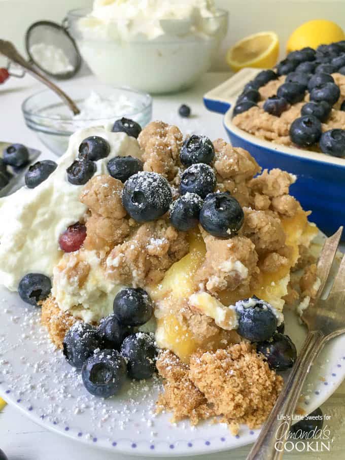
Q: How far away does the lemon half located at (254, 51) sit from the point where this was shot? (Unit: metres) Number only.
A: 0.738
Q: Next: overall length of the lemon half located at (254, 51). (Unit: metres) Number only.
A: 0.060
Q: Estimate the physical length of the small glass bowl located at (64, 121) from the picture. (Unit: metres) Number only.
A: 0.108
